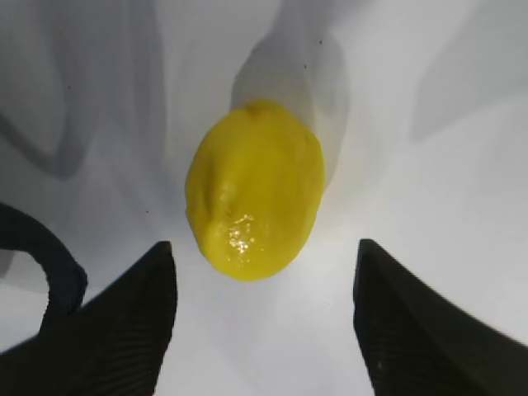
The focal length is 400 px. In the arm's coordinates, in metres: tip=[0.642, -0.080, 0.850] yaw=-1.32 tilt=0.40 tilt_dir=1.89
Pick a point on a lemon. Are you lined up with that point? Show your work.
Lemon: at (254, 189)
Going straight down, the gripper lands at: (288, 226)
Offset right in the picture ≈ -0.012 m
Offset up in the picture ≈ 0.013 m
Picture right, in the arm's axes = (cos(yaw), sin(yaw)) = (cos(-1.32), sin(-1.32)) = (0.248, -0.969)
Picture up, in the arm's axes = (-sin(yaw), cos(yaw)) = (0.969, 0.248)
Move = offset right · picture right + offset up · picture up = -0.012 · (0.248, -0.969) + 0.013 · (0.969, 0.248) = (0.010, 0.015) m
Goal = tip + move = (0.642, -0.080) + (0.010, 0.015) = (0.652, -0.065) m
Distance to move = √(0.010² + 0.015²) = 0.018 m
Lined up (within 0.02 m)? 0.018 < 0.02, so yes
